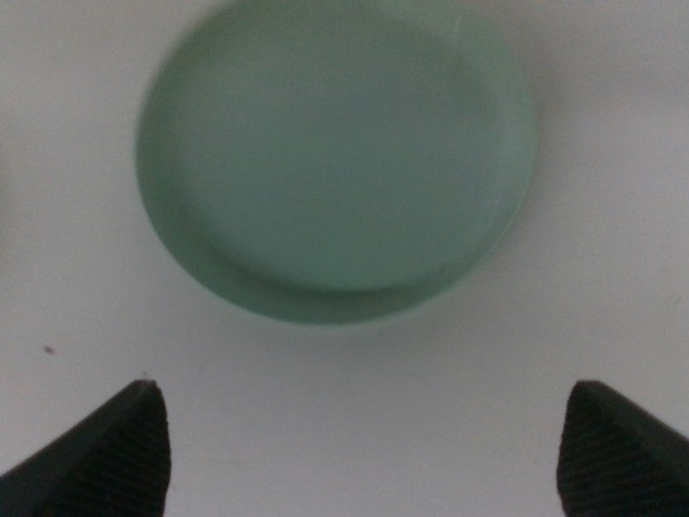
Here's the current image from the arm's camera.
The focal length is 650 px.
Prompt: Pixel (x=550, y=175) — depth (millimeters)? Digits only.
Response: 310

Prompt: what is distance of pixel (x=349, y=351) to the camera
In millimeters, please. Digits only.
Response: 298

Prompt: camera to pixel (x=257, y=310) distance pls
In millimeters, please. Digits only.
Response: 287

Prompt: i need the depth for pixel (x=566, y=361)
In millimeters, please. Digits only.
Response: 289

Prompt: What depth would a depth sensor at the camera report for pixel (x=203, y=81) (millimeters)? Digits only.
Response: 339

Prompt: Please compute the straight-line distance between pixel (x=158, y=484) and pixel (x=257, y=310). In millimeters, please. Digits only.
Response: 176

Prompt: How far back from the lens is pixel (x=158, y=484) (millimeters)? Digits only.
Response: 112

